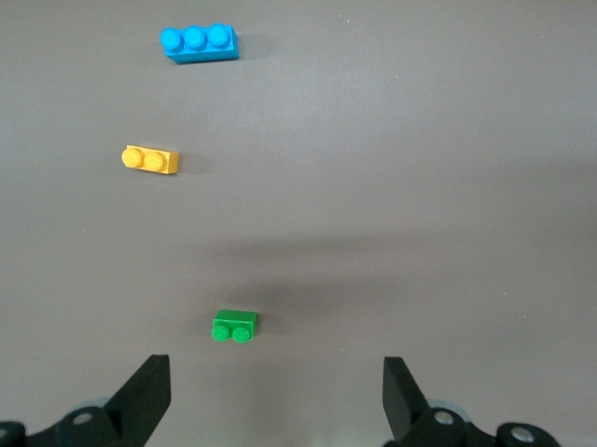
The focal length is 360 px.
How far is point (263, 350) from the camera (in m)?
0.604
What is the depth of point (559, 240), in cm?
55.7
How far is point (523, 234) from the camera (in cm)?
55.7
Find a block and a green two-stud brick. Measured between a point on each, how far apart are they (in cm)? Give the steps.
Block: at (193, 44), depth ≈ 47.0 cm
Green two-stud brick: at (237, 325), depth ≈ 55.4 cm
Offset across the image ≈ 39.3 cm
Depth offset = 55.4 − 47.0 = 8.4 cm
Total distance = √(offset across the image² + depth offset²) = √(39.3² + 8.4²) = 40.2 cm
